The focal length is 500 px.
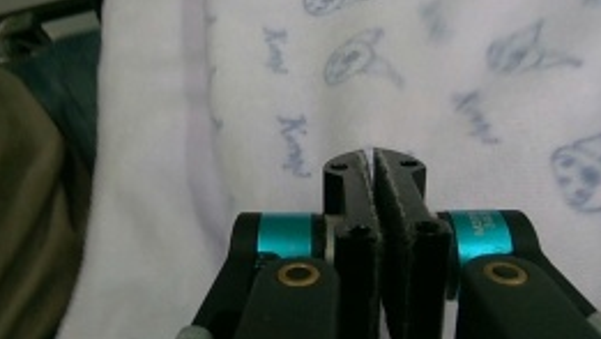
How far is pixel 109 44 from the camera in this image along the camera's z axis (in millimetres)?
230

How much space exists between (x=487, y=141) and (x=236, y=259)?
4.27 inches

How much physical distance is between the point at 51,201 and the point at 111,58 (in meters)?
0.10

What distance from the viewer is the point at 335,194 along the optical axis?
104mm

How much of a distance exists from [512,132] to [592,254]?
0.05m

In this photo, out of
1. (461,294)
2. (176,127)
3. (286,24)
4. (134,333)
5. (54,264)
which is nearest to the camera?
(461,294)

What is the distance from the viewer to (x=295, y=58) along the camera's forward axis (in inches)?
7.93

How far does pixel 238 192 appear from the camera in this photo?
0.542 ft

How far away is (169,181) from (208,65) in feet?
0.19

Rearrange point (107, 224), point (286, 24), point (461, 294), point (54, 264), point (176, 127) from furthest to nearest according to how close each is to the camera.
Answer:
point (54, 264)
point (286, 24)
point (176, 127)
point (107, 224)
point (461, 294)

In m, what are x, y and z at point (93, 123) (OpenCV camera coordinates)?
(-0.140, -0.031, 0.344)

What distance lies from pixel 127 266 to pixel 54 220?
14.0 centimetres

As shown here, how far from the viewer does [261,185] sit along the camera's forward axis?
16.5cm

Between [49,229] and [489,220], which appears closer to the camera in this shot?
[489,220]

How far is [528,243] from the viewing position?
3.13 inches

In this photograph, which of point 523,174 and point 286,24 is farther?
point 286,24

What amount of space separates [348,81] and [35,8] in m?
1.33

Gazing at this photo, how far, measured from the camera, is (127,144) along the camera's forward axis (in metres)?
0.19

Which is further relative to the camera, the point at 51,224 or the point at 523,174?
the point at 51,224

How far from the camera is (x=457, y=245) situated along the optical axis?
0.264ft

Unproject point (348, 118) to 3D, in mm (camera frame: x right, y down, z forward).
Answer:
(17, -18, 178)

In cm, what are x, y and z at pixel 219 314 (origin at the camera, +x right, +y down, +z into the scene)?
(-1.2, 2.2, 7.4)

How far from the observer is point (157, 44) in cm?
22.5
